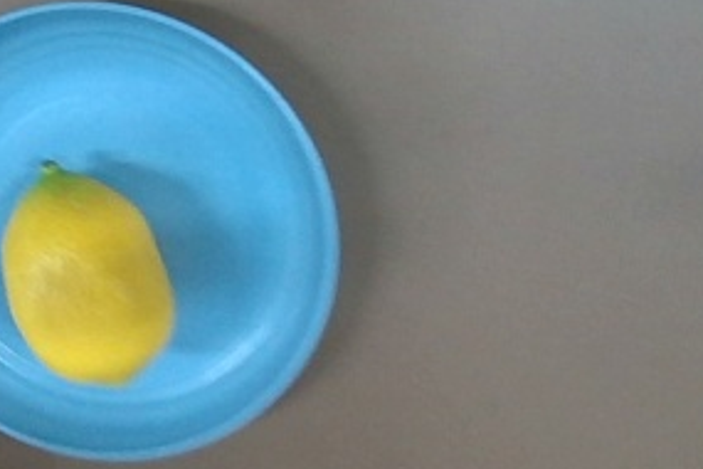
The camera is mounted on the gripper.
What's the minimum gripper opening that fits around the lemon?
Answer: 7.5 centimeters
